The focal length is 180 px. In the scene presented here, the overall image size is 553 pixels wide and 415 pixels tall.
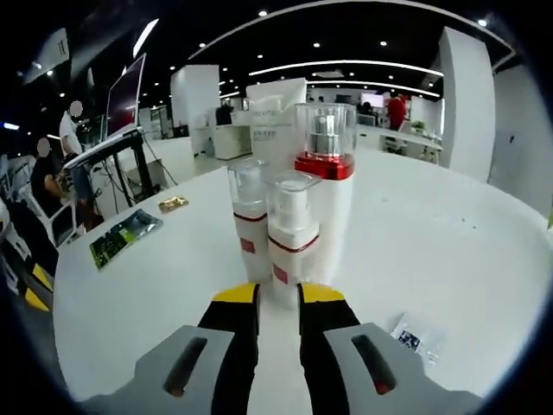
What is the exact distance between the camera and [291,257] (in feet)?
0.36

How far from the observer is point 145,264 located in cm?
19.3

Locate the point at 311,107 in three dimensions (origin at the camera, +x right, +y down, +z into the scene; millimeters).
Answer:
(22, -64, 108)

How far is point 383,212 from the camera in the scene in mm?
284

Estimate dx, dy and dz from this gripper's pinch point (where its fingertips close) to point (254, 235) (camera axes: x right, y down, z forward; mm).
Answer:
(-31, -29, 20)

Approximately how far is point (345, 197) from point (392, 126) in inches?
161.06

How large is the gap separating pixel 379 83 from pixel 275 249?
19.984 feet

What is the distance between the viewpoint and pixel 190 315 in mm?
137

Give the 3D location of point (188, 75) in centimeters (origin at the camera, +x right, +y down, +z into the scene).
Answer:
(-217.6, -312.9, 324.3)

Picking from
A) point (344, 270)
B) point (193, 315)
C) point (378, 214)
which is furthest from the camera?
point (378, 214)

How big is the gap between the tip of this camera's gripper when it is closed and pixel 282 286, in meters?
0.01

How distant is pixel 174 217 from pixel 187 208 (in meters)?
0.04

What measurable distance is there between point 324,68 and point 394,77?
7.243 ft

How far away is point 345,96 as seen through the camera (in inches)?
173.77

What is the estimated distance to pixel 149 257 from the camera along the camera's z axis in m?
0.20

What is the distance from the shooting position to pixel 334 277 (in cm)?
17.7

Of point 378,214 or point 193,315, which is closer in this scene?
point 193,315

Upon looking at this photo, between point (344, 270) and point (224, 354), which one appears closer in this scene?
point (224, 354)

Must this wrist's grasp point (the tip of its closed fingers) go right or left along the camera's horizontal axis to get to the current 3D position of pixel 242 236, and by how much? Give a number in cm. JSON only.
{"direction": "left", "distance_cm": 4.2}

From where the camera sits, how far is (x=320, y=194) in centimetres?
11.1

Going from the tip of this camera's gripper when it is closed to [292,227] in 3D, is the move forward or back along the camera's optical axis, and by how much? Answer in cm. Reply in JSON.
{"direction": "back", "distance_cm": 1.9}

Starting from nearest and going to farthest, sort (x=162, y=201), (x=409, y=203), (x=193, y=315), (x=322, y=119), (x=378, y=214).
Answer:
1. (x=322, y=119)
2. (x=193, y=315)
3. (x=378, y=214)
4. (x=409, y=203)
5. (x=162, y=201)

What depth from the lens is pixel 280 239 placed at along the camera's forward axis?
0.367 feet

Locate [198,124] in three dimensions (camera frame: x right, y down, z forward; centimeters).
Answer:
(-193.9, -194.4, 384.4)

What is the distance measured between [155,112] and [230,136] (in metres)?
3.03

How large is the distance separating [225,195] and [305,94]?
0.29 metres

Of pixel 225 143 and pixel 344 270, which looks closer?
pixel 344 270
